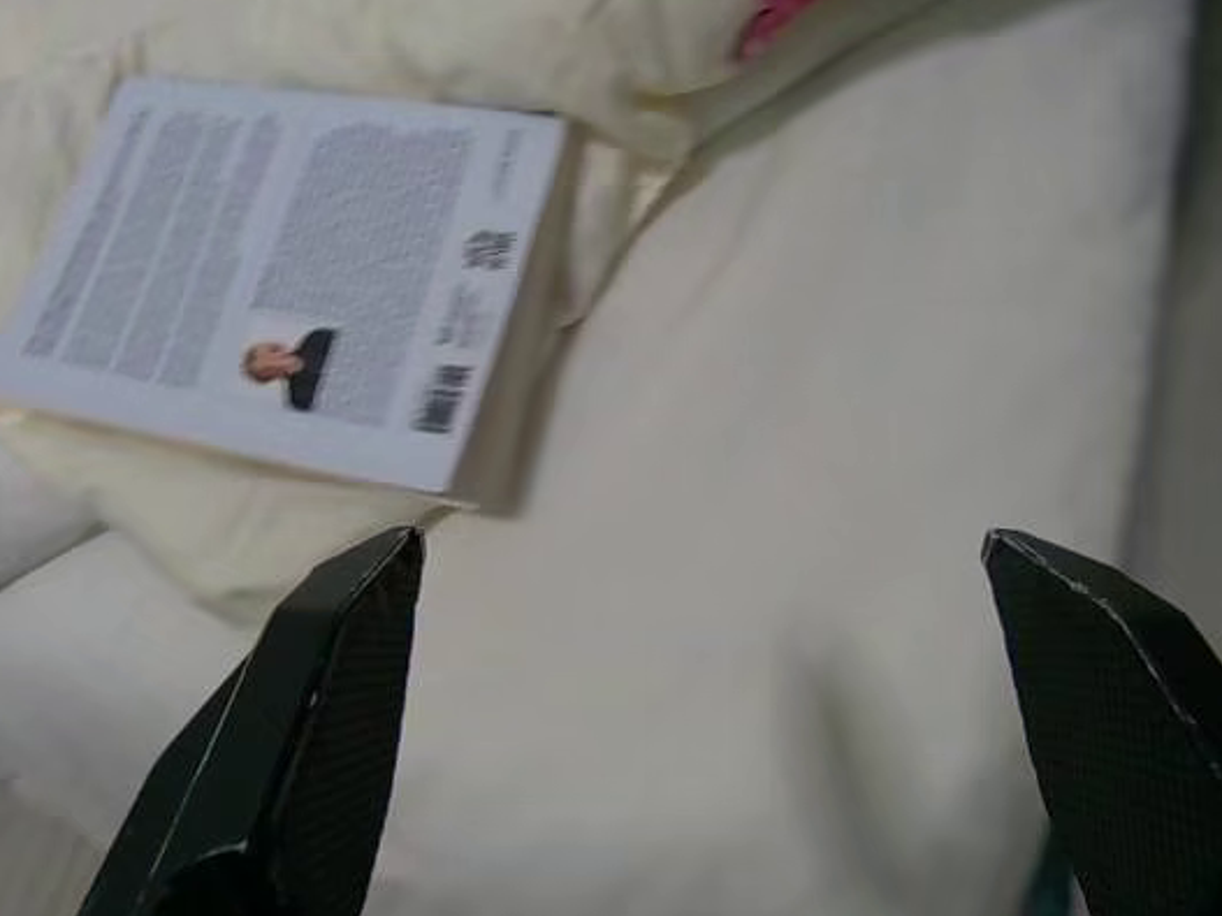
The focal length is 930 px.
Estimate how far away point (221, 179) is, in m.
0.349
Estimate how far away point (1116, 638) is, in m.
0.084
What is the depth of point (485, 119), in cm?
32.1
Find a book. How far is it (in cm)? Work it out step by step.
Position in the image: (279, 281)
Opposite edges: (244, 456), (310, 93)
Size in the image = sqrt((310 - 244)^2 + (456 - 93)^2) = 369 px
Real size ≈ 13.7 cm
Depth = focal length * real size / size in the image = 930 * 13.7 / 369 = 34.5 cm
